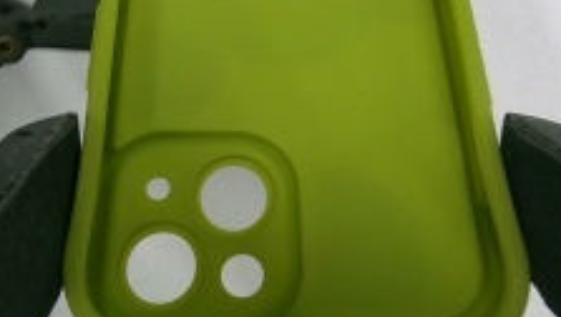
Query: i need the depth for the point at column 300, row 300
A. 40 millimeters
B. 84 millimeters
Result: B
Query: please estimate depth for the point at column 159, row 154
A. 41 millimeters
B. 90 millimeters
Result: B
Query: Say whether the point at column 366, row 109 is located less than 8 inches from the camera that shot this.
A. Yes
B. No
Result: A
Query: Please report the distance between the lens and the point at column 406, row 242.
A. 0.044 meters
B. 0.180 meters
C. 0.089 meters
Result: C
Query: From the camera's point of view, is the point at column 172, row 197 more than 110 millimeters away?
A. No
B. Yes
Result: A
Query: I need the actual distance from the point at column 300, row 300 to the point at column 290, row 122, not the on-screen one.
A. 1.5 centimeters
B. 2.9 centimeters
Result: B
